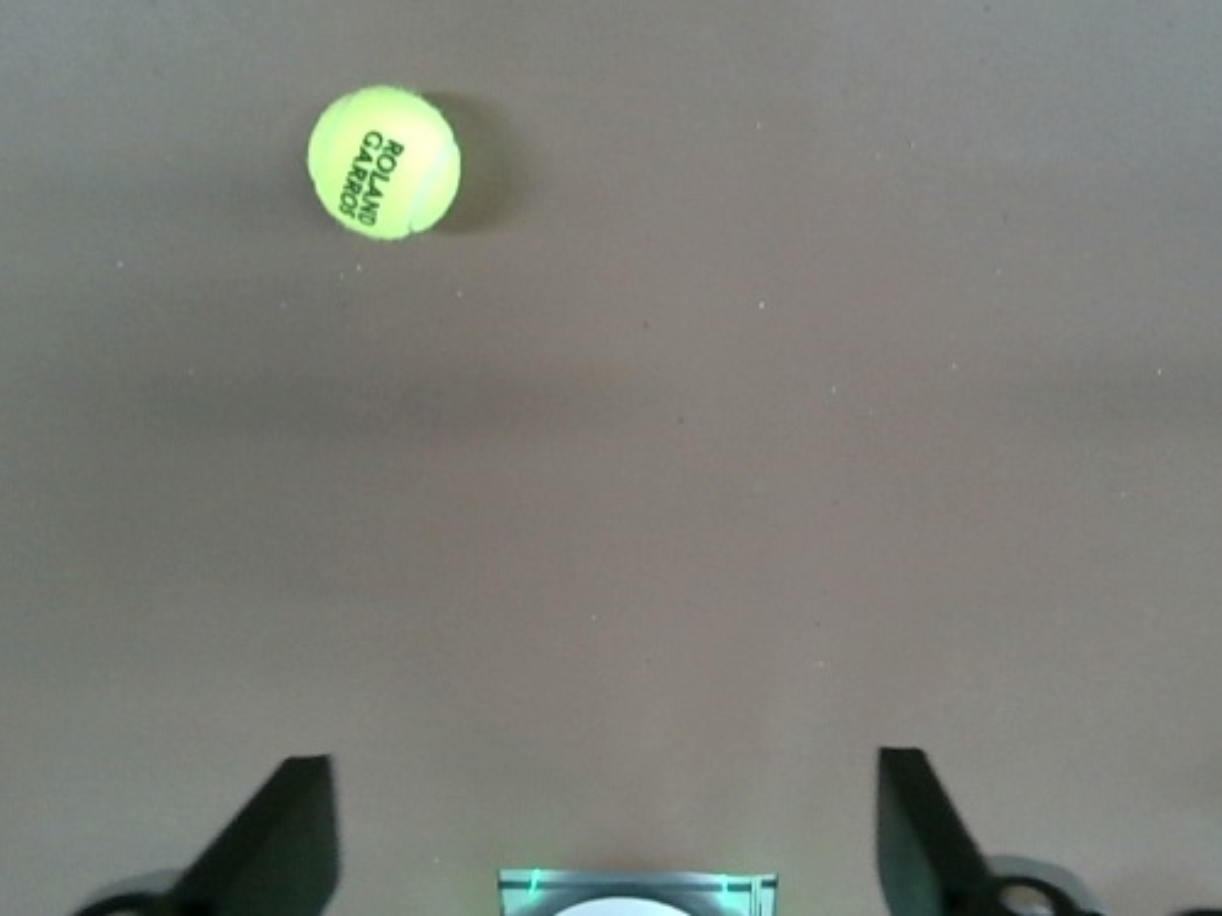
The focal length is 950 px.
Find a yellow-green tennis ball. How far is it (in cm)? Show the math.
Location: (383, 148)
Edge pixels: (361, 92), (408, 234)
Size in the image = √((408 - 361)² + (234 - 92)²) = 150 px
Real size ≈ 6.5 cm
Depth = focal length × real size / size in the image = 950 × 6.5 / 150 = 41.2 cm
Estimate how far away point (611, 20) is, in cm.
45.1
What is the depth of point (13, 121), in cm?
47.3
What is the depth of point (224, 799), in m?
0.639
